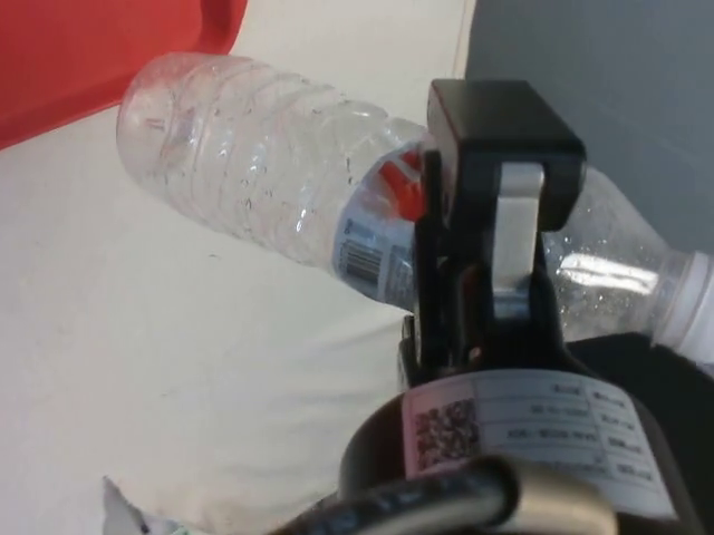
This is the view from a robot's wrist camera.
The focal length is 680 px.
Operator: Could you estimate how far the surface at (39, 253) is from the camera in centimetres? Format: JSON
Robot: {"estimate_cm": 46.0}
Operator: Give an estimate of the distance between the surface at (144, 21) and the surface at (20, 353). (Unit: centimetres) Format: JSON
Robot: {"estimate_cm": 25.9}
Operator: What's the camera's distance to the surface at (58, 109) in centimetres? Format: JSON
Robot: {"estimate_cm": 39.5}
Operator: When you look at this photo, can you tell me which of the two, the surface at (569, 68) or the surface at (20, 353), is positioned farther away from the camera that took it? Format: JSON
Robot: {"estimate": "surface at (569, 68)"}
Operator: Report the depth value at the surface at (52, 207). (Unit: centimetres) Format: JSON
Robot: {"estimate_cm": 44.6}
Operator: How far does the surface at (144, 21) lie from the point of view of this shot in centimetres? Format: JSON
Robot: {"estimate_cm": 40.2}
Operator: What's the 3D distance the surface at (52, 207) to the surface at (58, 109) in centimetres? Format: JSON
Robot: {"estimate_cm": 7.6}
